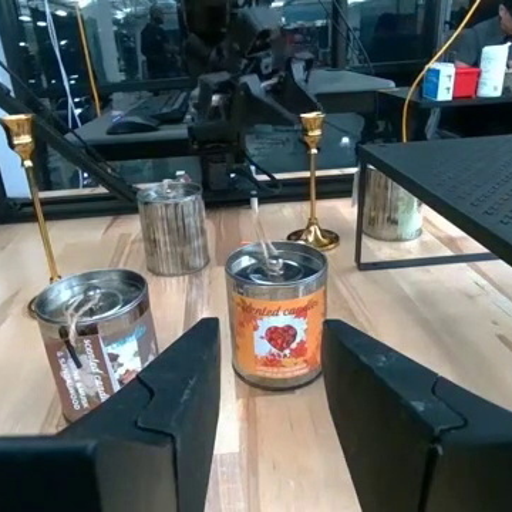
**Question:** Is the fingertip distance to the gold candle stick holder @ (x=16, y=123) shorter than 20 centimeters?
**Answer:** no

